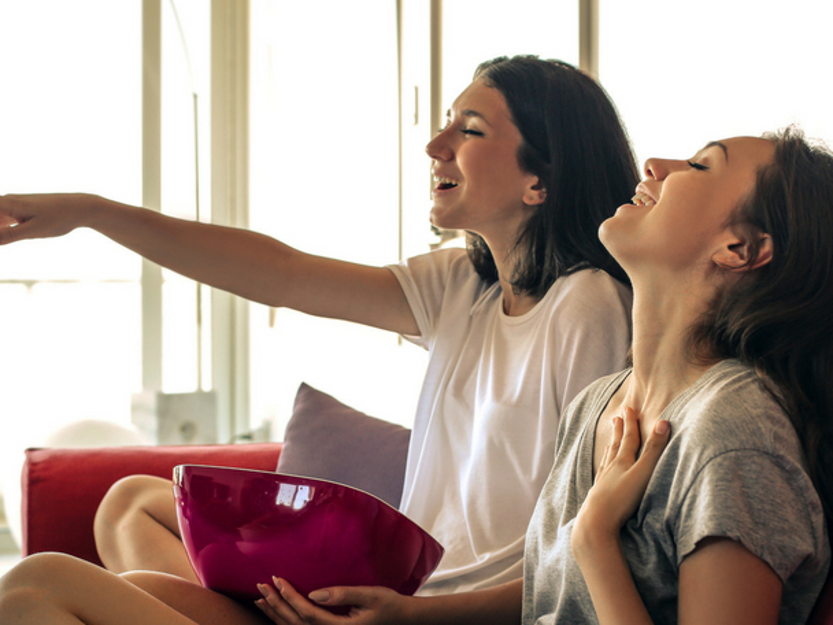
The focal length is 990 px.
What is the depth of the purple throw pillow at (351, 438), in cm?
162.4
